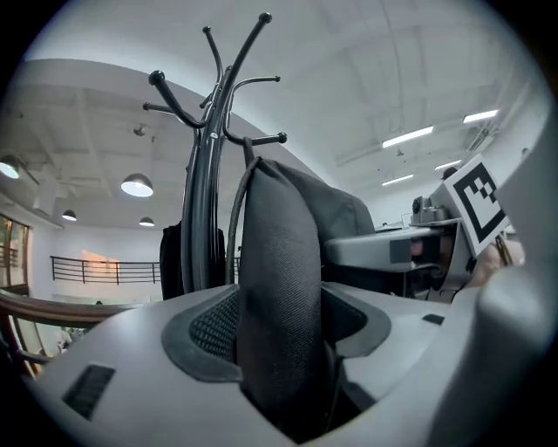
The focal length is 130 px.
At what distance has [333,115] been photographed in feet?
6.668

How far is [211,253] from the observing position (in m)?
0.145

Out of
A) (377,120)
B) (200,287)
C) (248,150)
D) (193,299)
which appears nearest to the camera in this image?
(193,299)

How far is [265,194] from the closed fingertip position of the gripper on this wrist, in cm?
8.7

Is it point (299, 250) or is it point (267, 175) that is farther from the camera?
point (267, 175)

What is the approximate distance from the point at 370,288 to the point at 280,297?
0.091m

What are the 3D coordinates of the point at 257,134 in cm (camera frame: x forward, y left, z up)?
(98.2, 16.6, 73.7)

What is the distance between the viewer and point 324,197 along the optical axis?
138mm

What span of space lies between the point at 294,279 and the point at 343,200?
0.103m

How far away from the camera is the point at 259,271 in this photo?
0.104 metres

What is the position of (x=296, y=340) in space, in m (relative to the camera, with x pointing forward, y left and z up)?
(0.081, -0.014, -0.092)

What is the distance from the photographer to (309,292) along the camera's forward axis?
0.309 ft

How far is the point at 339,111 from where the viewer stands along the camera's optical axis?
193.2 centimetres

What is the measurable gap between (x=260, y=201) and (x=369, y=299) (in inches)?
4.78

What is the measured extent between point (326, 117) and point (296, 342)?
303.4cm

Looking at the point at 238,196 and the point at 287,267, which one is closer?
the point at 287,267

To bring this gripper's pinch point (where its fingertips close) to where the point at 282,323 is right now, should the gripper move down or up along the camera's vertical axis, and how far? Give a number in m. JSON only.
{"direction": "down", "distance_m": 0.024}

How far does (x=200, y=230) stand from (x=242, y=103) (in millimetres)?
1245

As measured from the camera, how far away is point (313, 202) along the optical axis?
0.134 m

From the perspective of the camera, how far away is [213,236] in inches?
6.03

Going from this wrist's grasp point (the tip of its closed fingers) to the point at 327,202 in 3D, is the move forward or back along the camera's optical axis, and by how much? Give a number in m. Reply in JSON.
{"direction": "forward", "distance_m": 0.026}

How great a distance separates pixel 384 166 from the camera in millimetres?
3437

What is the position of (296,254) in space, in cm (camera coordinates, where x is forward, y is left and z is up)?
(10.5, -1.6, -2.7)

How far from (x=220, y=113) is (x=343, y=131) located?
3254 millimetres

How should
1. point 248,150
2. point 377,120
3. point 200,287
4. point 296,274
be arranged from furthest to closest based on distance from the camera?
point 377,120 → point 248,150 → point 200,287 → point 296,274

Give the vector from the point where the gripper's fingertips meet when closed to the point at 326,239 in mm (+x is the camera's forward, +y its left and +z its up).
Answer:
(19, -42, 35)

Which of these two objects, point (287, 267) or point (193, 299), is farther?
point (287, 267)
